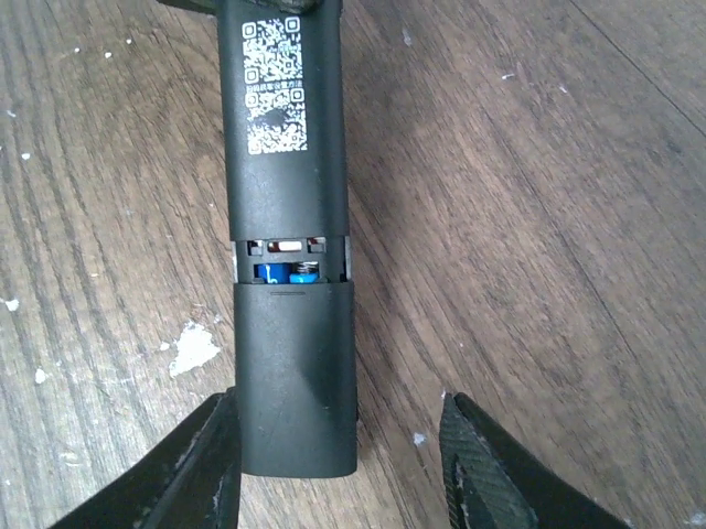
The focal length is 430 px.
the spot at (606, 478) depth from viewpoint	140 mm
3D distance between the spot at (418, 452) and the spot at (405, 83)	152 mm
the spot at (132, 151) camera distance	189 mm
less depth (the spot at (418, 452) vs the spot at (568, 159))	The spot at (418, 452)
